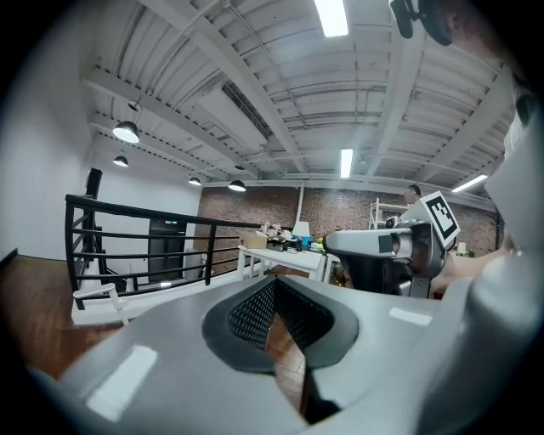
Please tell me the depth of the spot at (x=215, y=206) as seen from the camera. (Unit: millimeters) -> Around 5972 millimeters.
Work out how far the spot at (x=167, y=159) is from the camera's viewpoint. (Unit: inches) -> Around 166.3 inches.
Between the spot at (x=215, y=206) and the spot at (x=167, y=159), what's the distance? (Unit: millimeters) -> Around 3069 millimeters.
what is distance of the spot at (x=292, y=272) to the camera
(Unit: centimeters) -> Around 279.7 centimeters.
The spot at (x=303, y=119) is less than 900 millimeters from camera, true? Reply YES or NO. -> NO.
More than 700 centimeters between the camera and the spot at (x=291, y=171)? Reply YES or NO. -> NO.
